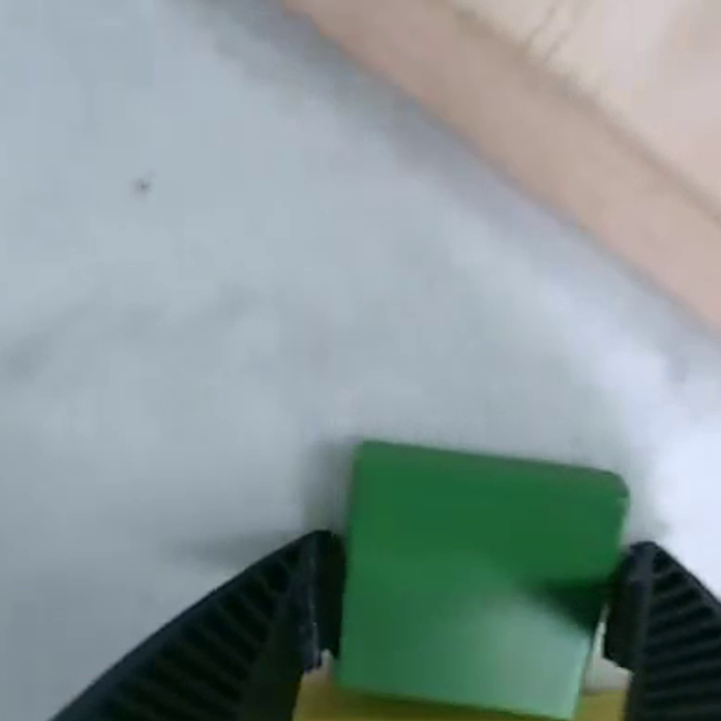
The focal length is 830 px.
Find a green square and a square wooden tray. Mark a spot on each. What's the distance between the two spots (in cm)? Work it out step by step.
Green square: at (480, 556), depth ≈ 11.1 cm
Square wooden tray: at (710, 138), depth ≈ 9.5 cm
Offset across the image ≈ 5.5 cm
Depth offset = 11.1 - 9.5 = 1.6 cm
Distance = √(offset across the image² + depth offset²) = √(5.5² + 1.6²) = 5.7 cm
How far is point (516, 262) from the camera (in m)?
0.10
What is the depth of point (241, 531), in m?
0.12
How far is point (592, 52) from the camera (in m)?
0.09
